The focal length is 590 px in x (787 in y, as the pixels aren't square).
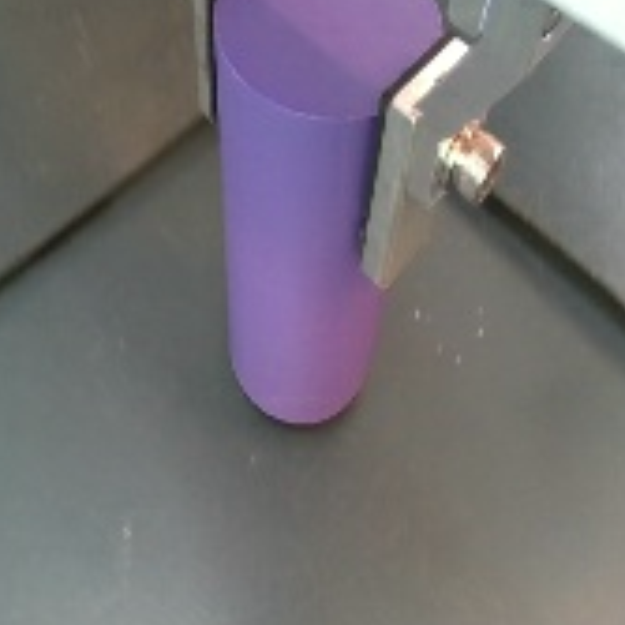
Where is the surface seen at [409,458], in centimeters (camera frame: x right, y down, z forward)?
(3.3, 3.7, 20.6)

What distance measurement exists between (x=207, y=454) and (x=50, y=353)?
0.065m

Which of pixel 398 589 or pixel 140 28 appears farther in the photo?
pixel 140 28

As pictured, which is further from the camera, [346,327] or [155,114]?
[155,114]

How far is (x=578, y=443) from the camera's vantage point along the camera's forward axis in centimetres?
21.5

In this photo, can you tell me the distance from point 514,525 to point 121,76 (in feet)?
0.629

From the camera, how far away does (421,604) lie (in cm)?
18.6

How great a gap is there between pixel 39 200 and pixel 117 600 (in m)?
0.114

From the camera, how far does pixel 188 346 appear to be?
21.5cm

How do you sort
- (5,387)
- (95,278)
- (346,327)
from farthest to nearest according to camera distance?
1. (95,278)
2. (5,387)
3. (346,327)

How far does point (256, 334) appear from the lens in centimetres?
18.0

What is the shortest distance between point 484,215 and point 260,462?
12.8 cm

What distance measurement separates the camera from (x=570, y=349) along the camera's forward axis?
0.231 metres

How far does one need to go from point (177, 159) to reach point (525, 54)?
181 mm

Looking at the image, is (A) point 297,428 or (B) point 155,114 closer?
(A) point 297,428

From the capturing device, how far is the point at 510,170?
0.801ft

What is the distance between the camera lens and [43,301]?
0.216m

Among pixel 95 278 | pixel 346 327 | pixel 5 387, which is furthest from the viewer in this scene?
pixel 95 278

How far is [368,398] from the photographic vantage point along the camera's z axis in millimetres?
214

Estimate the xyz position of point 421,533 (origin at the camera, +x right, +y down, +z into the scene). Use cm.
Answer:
(3.5, 5.4, 19.5)

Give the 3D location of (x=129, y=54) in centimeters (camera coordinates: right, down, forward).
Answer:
(-7.4, -7.9, 23.0)

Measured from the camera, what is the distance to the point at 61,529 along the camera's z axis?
18.3cm

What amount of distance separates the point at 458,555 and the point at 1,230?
7.13 inches
